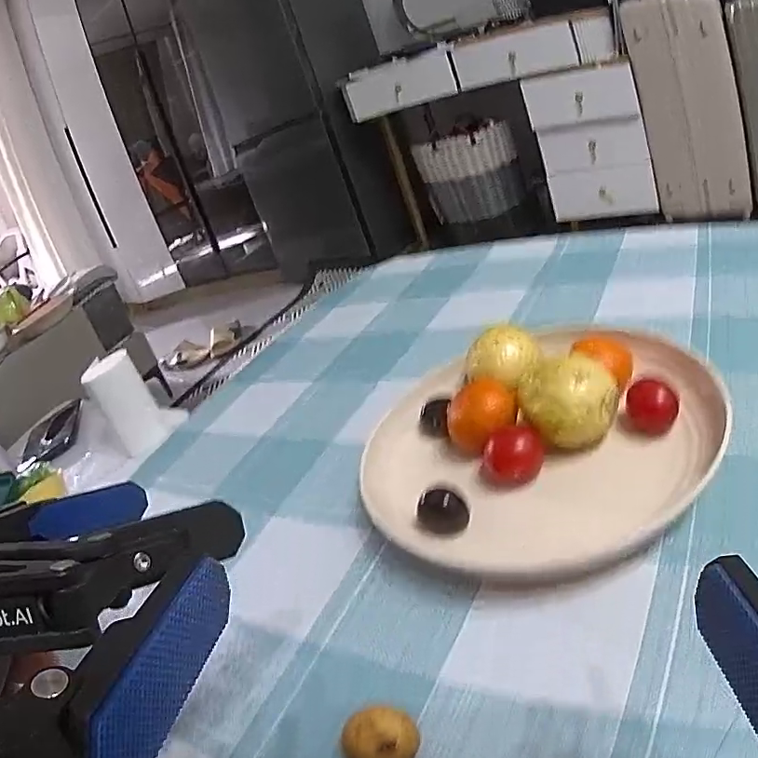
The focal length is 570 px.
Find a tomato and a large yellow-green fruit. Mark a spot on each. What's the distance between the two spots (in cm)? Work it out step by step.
Tomato: pixel (516, 451), depth ≈ 27.7 cm
Large yellow-green fruit: pixel (573, 392), depth ≈ 27.5 cm
Gap in the image plane ≈ 4.0 cm
Depth gap = 27.7 - 27.5 = 0.2 cm
Total distance = √(gap in the image plane² + depth gap²) = √(4.0² + 0.2²) = 4.0 cm
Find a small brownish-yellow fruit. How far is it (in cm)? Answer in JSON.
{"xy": [381, 737], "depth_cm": 17.2}
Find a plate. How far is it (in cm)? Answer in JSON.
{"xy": [599, 506], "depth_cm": 26.1}
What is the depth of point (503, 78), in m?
1.504
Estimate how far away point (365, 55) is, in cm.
187.9
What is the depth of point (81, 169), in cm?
233.8
